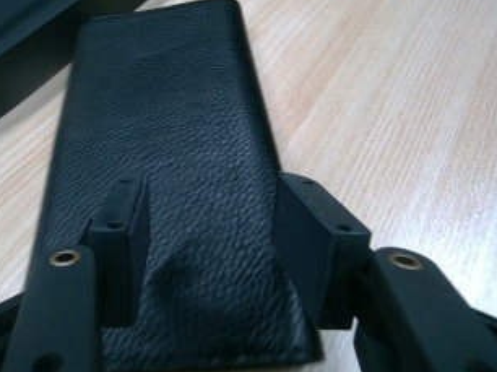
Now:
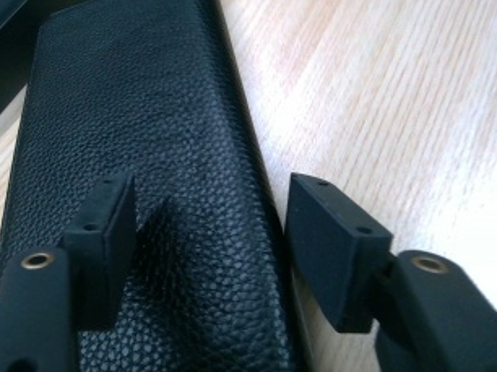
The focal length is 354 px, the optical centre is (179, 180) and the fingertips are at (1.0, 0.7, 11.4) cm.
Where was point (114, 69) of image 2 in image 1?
[156, 77]
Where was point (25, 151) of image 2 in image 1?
[68, 134]
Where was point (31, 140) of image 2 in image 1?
[74, 125]
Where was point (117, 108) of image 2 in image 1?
[159, 110]
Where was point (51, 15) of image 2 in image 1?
[92, 18]
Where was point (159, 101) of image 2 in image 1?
[198, 110]
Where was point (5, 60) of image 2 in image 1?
[49, 45]
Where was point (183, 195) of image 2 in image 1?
[208, 195]
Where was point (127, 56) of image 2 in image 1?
[168, 68]
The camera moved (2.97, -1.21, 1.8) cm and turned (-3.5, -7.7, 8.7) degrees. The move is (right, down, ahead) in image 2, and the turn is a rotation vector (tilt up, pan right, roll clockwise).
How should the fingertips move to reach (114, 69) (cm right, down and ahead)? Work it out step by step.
Same point in image 1: (156, 77)
Lens distortion: small
Corrected for the turn = (156, 77) rotated by (3.5, 7.7, -8.7) degrees = (186, 55)
Parallax in x = 186 - 114 = 72 px
Pixels from centre = 186 - 179 = 7 px
Depth = (focal length * move right - pixels from centre * move ahead) / parallax = (354 * 2.97 - 7 * 1.8) / 72 = (1051.38 - 12.6) / 72 = 1038.78 / 72 = 14.4 cm
Right of the camera = (x - centre x) * depth / focal length = (114 - 179) * 14.4 / 354 = -2.6 cm
Down from the camera = (y - centre y) * depth / focal length = (69 - 180) * 14.4 / 354 = -4.5 cm
From the fingertips = (right, down, depth) - fingertips = (-2.6, -4.5, 14.4) - (1.0, 0.7, 11.4) = (-3.6, -5.2, 3.0) cm
Between the fingers? no
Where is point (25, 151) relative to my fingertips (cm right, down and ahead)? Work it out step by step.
Same point in image 1: (68, 134)
Lens distortion: small
Corrected for the turn = (68, 134) rotated by (3.5, 7.7, -8.7) degrees = (111, 127)
Parallax in x = 111 - 25 = 86 px
Pixels from centre = 111 - 179 = -68 px
Depth = (focal length * move right - pixels from centre * move ahead) / parallax = (354 * 2.97 - (-68) * 1.8) / 86 = (1051.38 - (-122.4)) / 86 = 1173.78 / 86 = 13.6 cm
Right of the camera = (x - centre x) * depth / focal length = (25 - 179) * 13.6 / 354 = -5.9 cm
Down from the camera = (y - centre y) * depth / focal length = (151 - 180) * 13.6 / 354 = -1.1 cm
From the fingertips = (right, down, depth) - fingertips = (-5.9, -1.1, 13.6) - (1.0, 0.7, 11.4) = (-6.9, -1.8, 2.2) cm
Between the fingers? no
